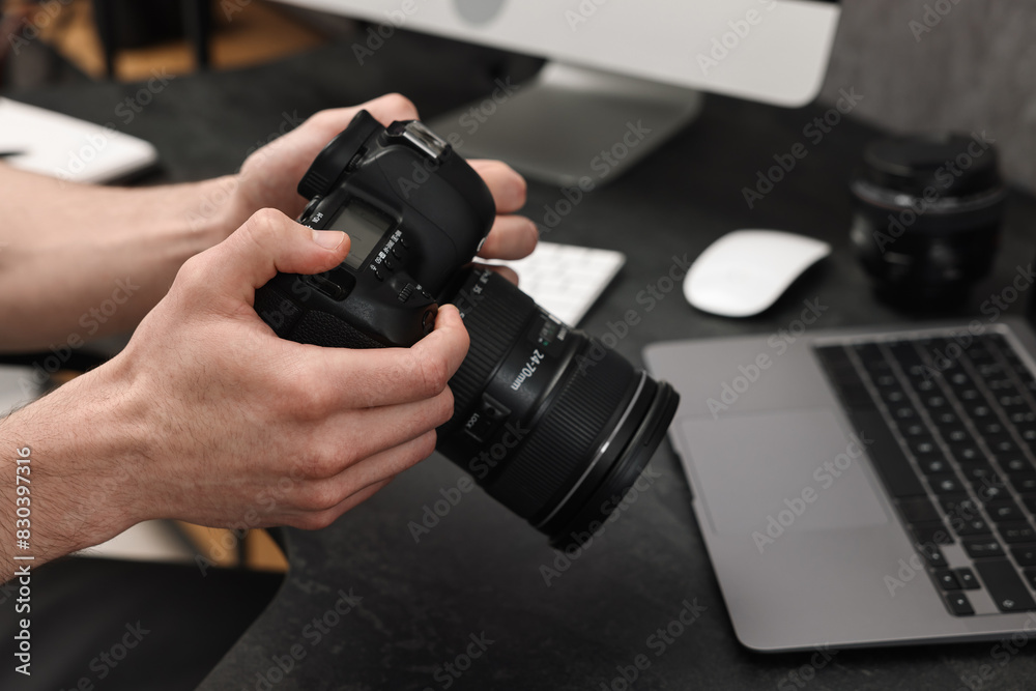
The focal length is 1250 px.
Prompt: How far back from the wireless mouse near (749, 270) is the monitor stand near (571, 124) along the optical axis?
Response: 16.4cm.

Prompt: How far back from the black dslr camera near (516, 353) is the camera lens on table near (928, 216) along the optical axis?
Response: 12.0cm.

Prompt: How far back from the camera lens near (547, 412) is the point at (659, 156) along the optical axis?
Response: 32.8cm.

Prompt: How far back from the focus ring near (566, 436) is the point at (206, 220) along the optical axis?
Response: 12.8cm.

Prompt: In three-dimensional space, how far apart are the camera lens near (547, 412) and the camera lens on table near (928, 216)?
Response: 25.3cm.

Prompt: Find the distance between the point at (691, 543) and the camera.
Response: 55.1cm.

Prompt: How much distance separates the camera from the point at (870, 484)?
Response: 55.6cm.

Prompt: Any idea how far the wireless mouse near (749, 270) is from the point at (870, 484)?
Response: 17.4cm.

